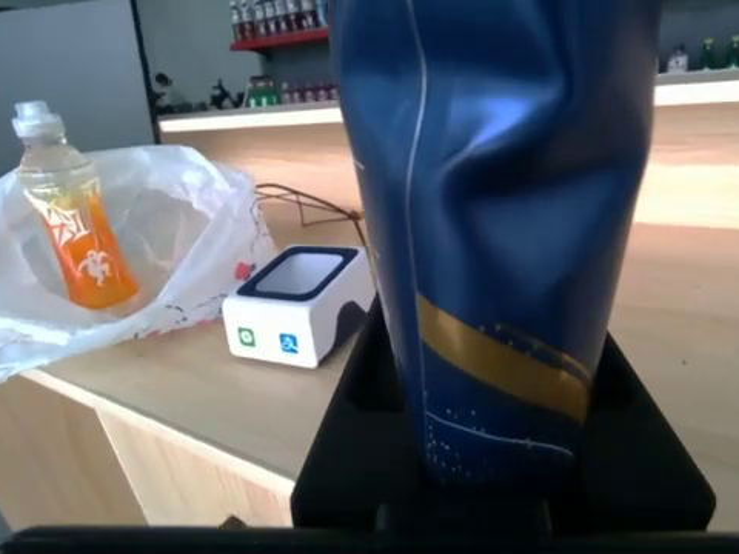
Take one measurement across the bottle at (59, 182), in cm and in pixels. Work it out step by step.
Actual size: about 21.6 cm
Endpoints: (26, 103), (112, 305)
Apparent size = sqrt((112 - 26)^2 + (305 - 103)^2) = 220 px
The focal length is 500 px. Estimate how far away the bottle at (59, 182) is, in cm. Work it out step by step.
Depth = focal length * actual size / apparent size = 500 * 21.6 / 220 = 49.1 cm
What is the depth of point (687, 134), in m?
0.511
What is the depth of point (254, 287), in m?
0.448
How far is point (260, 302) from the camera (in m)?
0.419
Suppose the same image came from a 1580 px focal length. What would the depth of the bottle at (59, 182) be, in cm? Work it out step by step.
Depth = focal length * actual size / apparent size = 1580 * 21.6 / 220 = 155.1 cm
